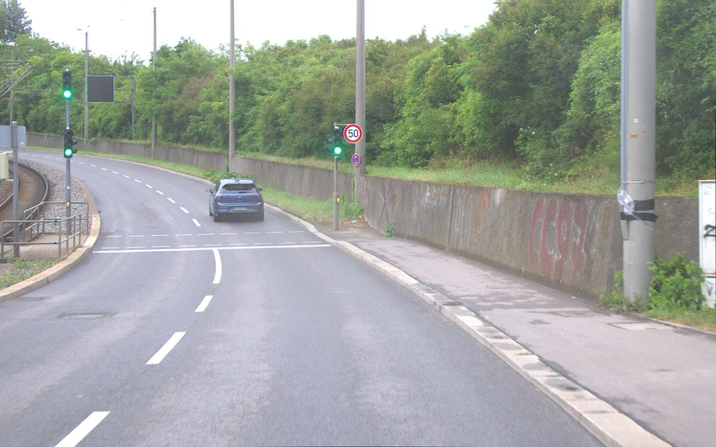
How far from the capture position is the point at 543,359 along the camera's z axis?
11.3 metres

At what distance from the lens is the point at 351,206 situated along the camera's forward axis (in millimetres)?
42419

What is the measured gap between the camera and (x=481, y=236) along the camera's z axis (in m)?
26.7

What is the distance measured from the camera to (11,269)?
2623 centimetres

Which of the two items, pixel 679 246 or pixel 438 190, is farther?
pixel 438 190

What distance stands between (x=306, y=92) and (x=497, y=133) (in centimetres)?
2269

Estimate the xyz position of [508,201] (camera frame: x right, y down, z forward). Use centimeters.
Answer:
(289, -33, 2417)

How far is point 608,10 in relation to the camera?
2473 cm

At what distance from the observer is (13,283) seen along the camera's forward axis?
73.8ft

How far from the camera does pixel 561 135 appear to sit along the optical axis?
2730cm

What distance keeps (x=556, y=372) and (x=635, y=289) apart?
5603mm

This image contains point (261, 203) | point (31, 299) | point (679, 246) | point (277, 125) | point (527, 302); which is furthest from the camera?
point (277, 125)

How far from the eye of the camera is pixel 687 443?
7327 millimetres

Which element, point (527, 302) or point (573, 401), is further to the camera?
point (527, 302)

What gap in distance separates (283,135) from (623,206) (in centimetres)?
5020

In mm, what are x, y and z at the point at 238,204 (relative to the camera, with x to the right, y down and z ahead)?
(-3991, -490, 43449)

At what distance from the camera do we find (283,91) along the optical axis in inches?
2459

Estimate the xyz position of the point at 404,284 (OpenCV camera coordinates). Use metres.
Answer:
(0.83, 1.10, 21.65)

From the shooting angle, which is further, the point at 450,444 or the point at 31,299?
the point at 31,299

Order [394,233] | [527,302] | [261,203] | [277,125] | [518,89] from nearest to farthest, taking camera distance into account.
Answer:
[527,302] → [518,89] → [394,233] → [261,203] → [277,125]

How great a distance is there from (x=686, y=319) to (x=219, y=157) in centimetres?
6710

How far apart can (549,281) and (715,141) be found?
11.1 ft

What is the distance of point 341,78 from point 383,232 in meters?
16.3
